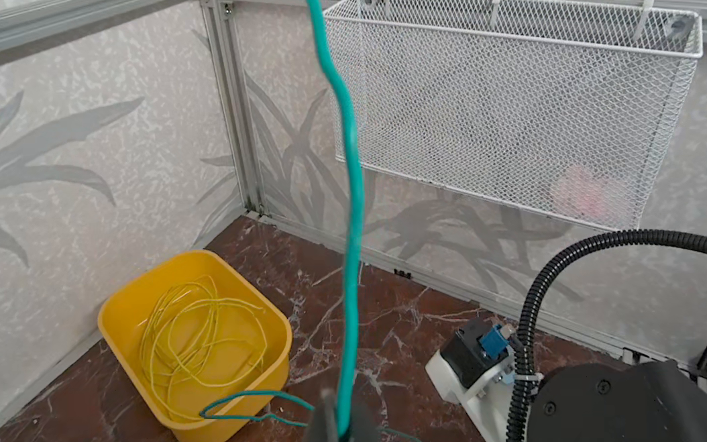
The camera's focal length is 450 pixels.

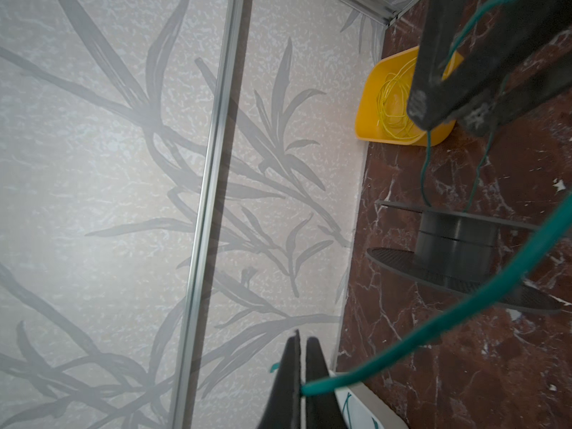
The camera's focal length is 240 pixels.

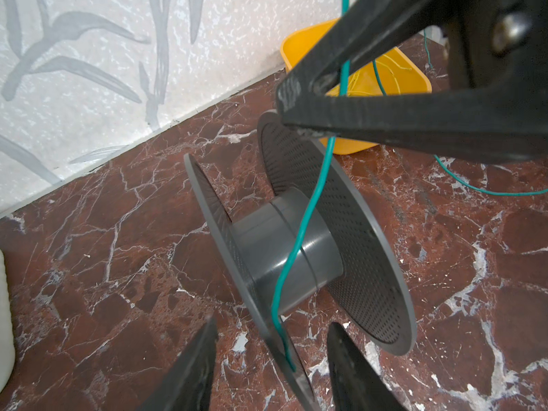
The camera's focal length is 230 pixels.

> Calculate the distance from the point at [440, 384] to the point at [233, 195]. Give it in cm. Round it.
About 31cm.
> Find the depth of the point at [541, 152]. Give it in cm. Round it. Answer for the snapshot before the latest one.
About 28cm.
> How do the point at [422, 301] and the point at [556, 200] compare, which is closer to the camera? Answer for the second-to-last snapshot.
The point at [556, 200].
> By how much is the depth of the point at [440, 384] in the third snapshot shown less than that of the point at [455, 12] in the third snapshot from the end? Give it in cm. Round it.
26cm.
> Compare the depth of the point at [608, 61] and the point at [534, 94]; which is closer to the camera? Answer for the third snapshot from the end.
The point at [608, 61].
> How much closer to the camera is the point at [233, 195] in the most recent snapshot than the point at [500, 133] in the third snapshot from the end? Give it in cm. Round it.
14cm.
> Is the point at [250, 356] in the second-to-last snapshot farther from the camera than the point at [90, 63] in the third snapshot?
Yes.
